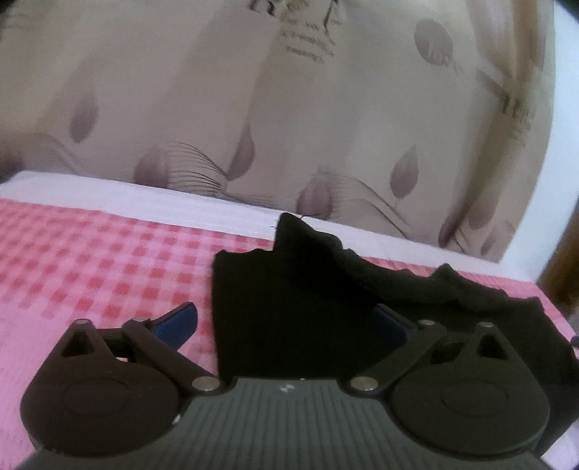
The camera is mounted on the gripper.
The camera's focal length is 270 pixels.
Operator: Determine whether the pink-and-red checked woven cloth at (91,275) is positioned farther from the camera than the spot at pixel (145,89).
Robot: nope
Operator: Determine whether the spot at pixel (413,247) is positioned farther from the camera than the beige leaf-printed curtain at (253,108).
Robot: yep
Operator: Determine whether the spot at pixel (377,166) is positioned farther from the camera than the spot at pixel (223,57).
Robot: yep
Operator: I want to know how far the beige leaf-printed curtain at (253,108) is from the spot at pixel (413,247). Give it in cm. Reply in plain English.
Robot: As the crow flies, the beige leaf-printed curtain at (253,108) to the spot at pixel (413,247) is 33.3 cm.
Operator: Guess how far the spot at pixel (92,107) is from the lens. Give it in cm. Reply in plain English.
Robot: In camera coordinates, the spot at pixel (92,107) has a depth of 27.4 cm.
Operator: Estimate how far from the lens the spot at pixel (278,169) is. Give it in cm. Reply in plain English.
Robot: The depth of the spot at pixel (278,169) is 35.8 cm.
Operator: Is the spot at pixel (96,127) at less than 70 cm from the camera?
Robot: yep
